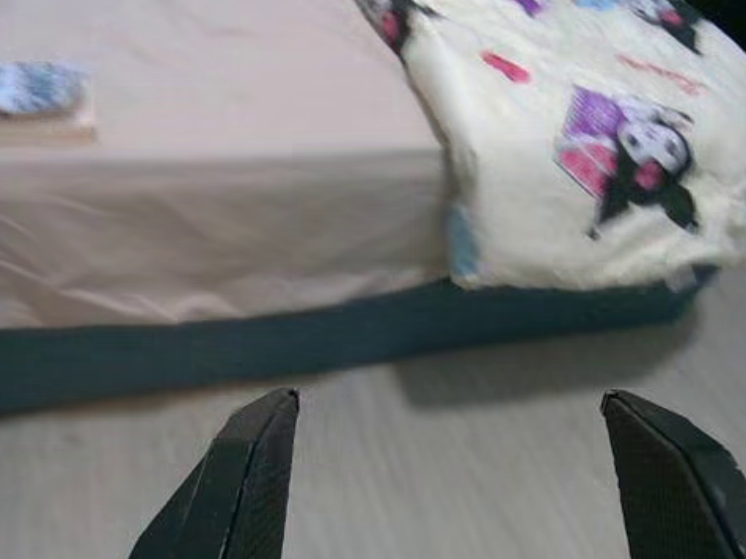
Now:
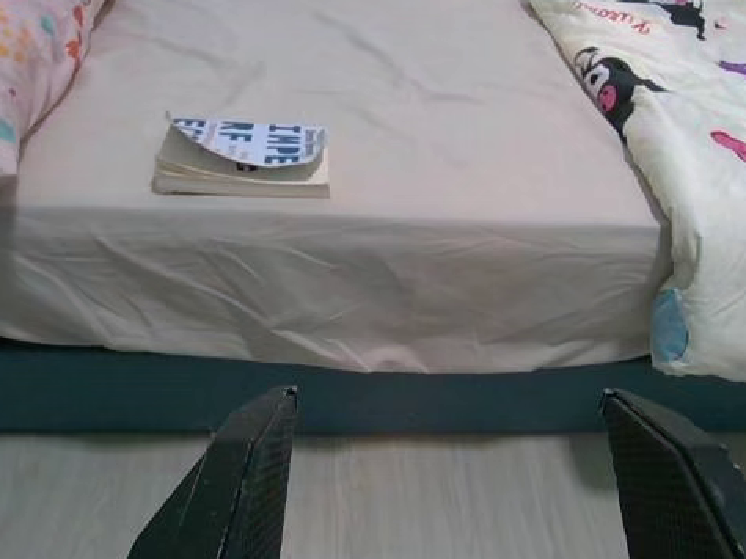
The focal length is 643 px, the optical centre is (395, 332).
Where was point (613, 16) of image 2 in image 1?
out of view
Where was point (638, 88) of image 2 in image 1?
[413, 13]
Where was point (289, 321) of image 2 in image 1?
[76, 279]
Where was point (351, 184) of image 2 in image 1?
[122, 125]
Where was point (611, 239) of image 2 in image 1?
[397, 163]
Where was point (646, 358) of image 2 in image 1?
[448, 277]
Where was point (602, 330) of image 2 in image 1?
[403, 254]
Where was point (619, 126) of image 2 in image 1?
[399, 51]
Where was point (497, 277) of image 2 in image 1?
[291, 211]
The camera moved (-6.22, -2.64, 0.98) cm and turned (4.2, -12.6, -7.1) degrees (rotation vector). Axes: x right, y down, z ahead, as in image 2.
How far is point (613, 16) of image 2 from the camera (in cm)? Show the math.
In image 1: out of view, so can't triangulate
Estimated depth ~ 112.4 cm
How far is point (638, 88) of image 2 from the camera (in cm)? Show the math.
In image 1: (413, 13)
Lens distortion: small
Corrected for the turn = (413, 13) rotated by (-4.2, 12.6, 7.1) degrees = (592, 73)
Shift in x = 592 - 638 = -46 px
Pixels from centre = 592 - 395 = 197 px
Depth = (focal length * move right - pixels from centre * move ahead) / shift = (643 * (-6.22) - 197 * 0.98) / (-46) = (-3999.46 - 193.06) / (-46) = -4192.52 / (-46) = 91.1 cm
